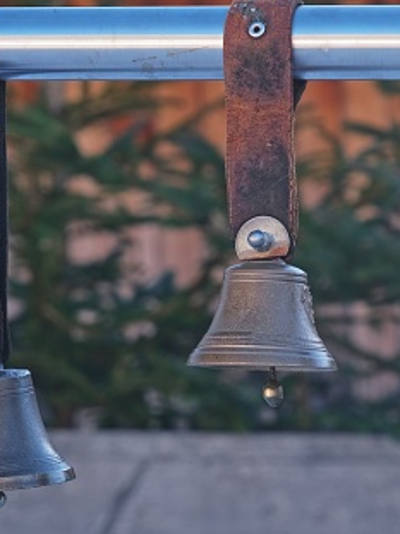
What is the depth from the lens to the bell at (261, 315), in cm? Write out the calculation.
Edge pixels: (186, 362), (334, 362)
True size across the view: about 8.1 cm
Size in the image = 334 - 186 = 148 px
Focal length: about 2650 px
Depth = focal length * true size / size in the image = 2650 * 8.1 / 148 = 145.0 cm
